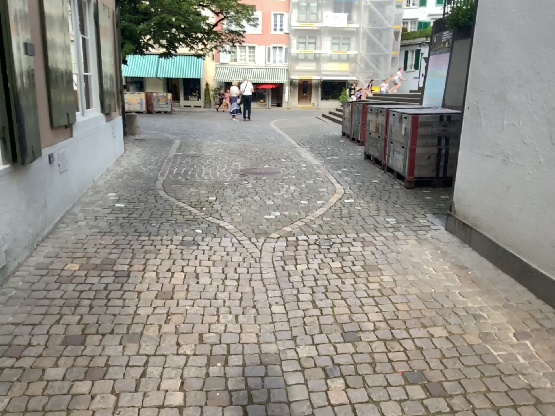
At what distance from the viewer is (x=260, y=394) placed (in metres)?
2.13

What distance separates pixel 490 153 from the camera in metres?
3.56

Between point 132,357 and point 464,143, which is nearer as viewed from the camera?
point 132,357

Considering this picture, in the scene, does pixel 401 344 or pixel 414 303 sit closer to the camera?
pixel 401 344

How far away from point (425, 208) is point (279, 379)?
3.16 metres

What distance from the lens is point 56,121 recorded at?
4.30 meters

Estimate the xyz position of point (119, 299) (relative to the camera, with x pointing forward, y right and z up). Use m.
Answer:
(2.92, -0.98, -0.58)

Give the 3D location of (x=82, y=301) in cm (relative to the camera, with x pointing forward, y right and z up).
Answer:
(287, -119, -58)

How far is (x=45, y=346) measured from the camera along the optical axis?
2391 millimetres

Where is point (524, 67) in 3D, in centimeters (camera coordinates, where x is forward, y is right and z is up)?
(314, 172, 96)

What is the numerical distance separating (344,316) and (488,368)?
2.71ft

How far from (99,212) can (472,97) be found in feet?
11.7

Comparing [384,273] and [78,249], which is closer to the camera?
[384,273]

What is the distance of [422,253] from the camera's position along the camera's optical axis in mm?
3723

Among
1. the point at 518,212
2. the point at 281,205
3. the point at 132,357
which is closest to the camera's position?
the point at 132,357

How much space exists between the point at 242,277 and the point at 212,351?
94cm

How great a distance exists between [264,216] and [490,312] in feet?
7.80

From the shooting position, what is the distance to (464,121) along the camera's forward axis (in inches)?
154

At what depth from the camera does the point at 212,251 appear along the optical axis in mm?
3797

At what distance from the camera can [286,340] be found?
257 centimetres

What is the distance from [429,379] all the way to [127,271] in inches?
84.7

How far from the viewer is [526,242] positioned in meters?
3.11

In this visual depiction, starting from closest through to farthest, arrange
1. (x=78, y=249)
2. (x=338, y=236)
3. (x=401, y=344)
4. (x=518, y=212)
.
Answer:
(x=401, y=344) → (x=518, y=212) → (x=78, y=249) → (x=338, y=236)
